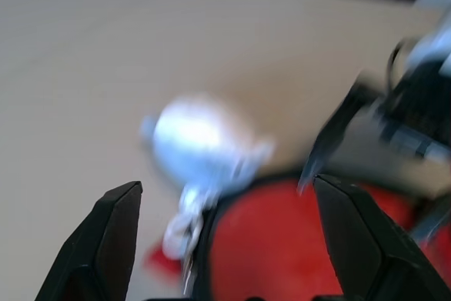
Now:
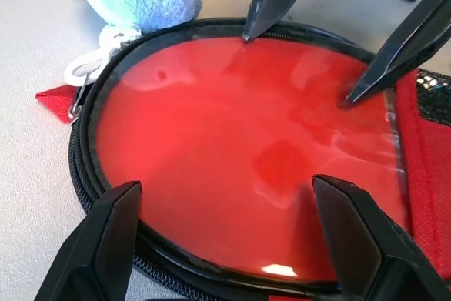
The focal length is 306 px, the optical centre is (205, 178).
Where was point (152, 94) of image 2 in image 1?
[238, 270]
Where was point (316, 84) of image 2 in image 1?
hidden
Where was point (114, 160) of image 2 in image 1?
out of view
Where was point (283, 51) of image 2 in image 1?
hidden
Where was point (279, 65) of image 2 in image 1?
hidden
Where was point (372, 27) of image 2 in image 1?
[384, 163]
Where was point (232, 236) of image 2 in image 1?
out of view
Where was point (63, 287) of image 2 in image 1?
on the gripper
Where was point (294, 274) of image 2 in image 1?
out of view
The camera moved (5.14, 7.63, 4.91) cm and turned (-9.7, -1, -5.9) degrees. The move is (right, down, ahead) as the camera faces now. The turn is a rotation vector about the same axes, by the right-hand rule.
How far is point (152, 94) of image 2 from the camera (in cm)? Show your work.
Same point in image 1: (238, 270)
Lens distortion: small
Corrected for the turn = (238, 270) rotated by (9.7, 1, 5.9) degrees = (235, 219)
Shift in y = 219 - 94 = 125 px
Pixels from centre = 219 - 178 = 41 px
Depth = (focal length × move down - pixels from centre × move ahead) / shift = (306 × 7.63 - 41 × 4.91) / 125 = (2334.78 - 201.31) / 125 = 2133.47 / 125 = 17.1 cm
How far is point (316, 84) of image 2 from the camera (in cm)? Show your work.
Same point in image 1: hidden, so can't triangulate
Estimated depth ≈ 17.8 cm
